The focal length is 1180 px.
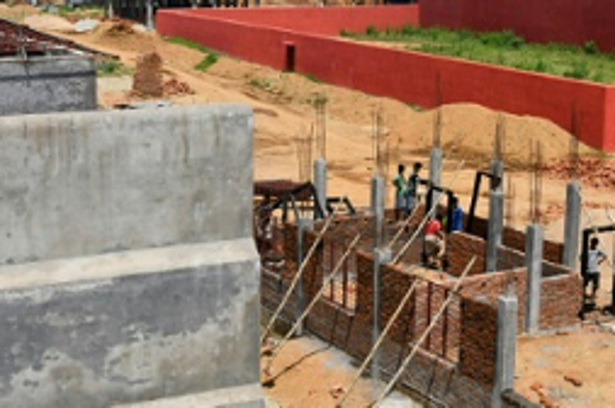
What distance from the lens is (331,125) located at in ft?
115

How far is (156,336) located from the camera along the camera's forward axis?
9924 mm

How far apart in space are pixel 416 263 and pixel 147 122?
31.0 ft

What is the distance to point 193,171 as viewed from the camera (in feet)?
32.8

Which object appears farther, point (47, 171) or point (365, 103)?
point (365, 103)

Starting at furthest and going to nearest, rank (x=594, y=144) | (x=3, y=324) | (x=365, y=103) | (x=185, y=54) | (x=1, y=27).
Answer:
(x=185, y=54) → (x=365, y=103) → (x=594, y=144) → (x=1, y=27) → (x=3, y=324)

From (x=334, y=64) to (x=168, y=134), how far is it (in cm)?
2911

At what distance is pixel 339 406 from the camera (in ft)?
45.7

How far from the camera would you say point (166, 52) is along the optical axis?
152 feet

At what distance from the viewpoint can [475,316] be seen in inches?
507

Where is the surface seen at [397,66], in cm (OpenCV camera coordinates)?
(264, -406, 3525)

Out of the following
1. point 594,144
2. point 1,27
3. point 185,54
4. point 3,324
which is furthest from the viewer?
point 185,54

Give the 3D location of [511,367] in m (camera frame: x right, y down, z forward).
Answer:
(2.13, 1.72, 12.50)

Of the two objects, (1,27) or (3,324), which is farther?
(1,27)

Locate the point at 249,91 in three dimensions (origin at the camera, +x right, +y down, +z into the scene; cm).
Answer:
(-197, -378, 3960)

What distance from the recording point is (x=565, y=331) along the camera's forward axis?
53.3ft

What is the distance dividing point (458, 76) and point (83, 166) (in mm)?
24127

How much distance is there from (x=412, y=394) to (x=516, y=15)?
3883 cm

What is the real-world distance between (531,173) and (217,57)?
1975cm

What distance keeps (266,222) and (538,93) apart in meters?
13.1

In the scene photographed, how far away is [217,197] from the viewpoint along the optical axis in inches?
399

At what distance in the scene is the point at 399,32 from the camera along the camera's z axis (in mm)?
53626

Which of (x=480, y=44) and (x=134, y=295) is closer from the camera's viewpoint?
(x=134, y=295)
